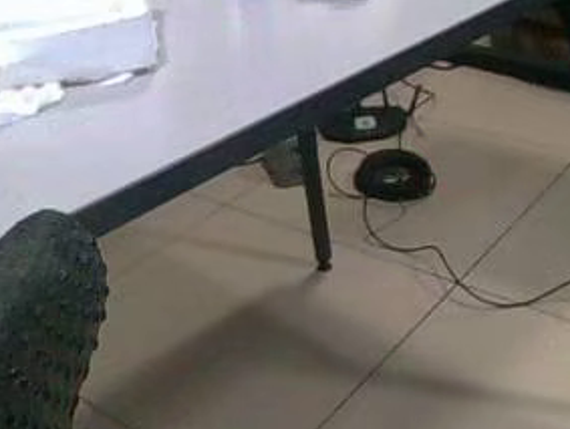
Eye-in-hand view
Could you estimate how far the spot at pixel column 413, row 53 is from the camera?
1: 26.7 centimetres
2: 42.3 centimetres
2
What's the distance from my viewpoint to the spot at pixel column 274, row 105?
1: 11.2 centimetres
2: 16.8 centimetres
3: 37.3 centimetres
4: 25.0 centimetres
3
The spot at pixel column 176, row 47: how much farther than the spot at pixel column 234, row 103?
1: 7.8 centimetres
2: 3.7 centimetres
1
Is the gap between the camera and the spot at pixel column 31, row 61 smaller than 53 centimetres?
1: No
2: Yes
2
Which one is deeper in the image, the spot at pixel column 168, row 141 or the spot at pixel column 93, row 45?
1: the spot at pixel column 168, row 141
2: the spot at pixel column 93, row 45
2
